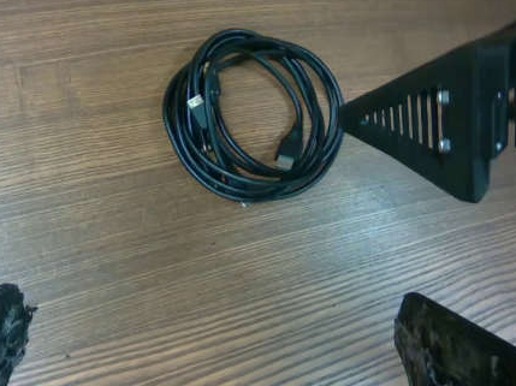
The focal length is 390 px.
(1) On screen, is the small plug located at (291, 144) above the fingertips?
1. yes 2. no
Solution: 1
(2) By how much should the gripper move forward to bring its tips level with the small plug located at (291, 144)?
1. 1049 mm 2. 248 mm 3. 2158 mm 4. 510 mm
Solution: 2
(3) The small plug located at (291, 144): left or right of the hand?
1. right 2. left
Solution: 1
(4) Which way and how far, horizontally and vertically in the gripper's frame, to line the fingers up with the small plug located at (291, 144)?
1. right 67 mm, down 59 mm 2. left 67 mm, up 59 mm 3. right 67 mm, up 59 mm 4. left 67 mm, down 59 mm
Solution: 1
